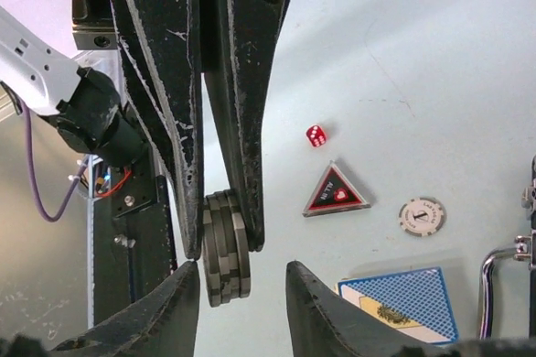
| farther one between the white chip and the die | the die |
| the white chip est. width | 41 millimeters |
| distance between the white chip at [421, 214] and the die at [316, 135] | 145 millimeters |
